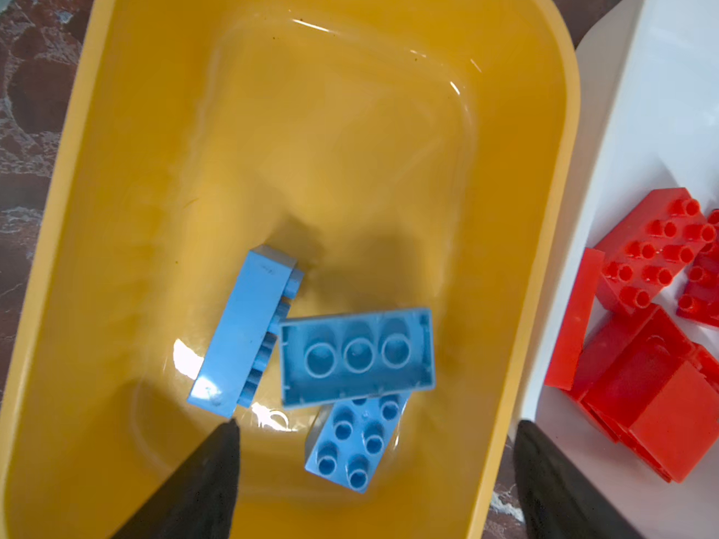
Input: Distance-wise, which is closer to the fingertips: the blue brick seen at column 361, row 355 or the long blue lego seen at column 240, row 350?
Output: blue brick
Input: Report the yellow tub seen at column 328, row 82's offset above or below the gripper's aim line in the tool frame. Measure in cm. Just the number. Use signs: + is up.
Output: 6.8
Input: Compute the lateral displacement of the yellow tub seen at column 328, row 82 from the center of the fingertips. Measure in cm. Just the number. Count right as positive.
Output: -2.1
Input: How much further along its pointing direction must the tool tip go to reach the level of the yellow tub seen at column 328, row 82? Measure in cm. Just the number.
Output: 13.3
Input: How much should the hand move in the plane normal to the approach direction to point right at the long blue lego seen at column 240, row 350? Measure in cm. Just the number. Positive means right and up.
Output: [-5.4, -2.1]
